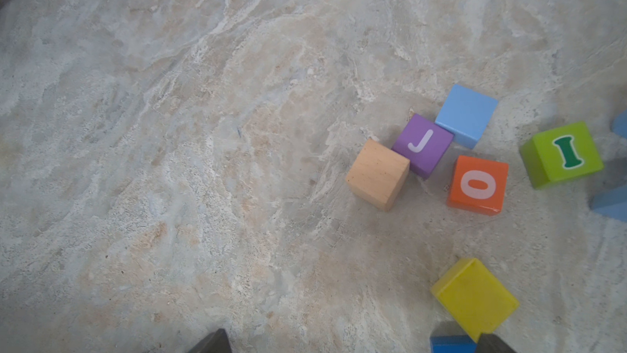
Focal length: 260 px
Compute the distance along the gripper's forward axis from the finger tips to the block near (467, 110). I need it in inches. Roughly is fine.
4 inches in the pointing direction.
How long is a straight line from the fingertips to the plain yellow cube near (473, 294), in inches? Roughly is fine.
3 inches.
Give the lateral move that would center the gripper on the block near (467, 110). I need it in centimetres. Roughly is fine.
Should be 8 centimetres to the right.
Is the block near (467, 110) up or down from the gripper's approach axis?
Go up.
